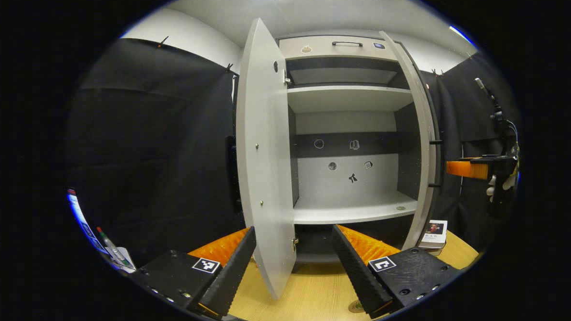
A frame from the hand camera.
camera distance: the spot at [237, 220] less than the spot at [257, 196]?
Nope
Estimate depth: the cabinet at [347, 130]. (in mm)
636
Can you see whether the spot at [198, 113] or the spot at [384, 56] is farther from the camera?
spot at [198, 113]
